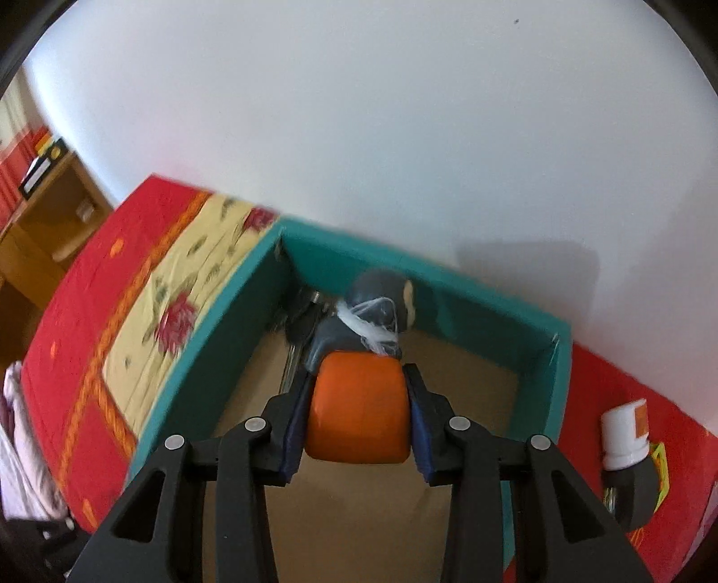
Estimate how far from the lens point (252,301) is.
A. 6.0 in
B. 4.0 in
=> A
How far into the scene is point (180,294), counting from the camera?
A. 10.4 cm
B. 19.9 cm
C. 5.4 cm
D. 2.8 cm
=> B
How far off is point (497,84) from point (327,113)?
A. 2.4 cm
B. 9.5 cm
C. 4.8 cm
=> B
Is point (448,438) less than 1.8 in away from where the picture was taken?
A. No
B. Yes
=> A
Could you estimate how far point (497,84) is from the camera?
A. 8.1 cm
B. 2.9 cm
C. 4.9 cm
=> A
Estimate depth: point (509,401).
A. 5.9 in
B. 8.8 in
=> A
